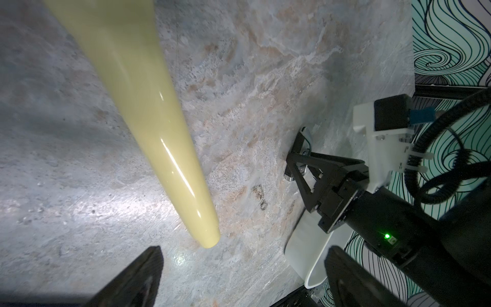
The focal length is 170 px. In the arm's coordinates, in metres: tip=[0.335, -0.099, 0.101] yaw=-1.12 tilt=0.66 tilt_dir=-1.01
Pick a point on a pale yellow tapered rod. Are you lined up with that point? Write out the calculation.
Pale yellow tapered rod: at (111, 27)
Going straight down, the gripper lands at: (195, 196)
Offset right in the image: about -0.031 m
Offset up in the image: about 0.104 m
Image right, in the arm's axes = (cos(yaw), sin(yaw)) = (cos(-1.12), sin(-1.12)) = (0.436, -0.900)
Image up, in the arm's axes = (-sin(yaw), cos(yaw)) = (0.900, 0.436)
Move = offset right * image right + offset up * image up = -0.031 * (0.436, -0.900) + 0.104 * (0.900, 0.436) = (0.080, 0.073) m
New position = tip + move = (0.335, -0.099) + (0.080, 0.073) = (0.415, -0.026) m
Length of the move = sqrt(0.080^2 + 0.073^2) = 0.108 m
Lined up (within 0.02 m)? 0.108 >= 0.02, so no
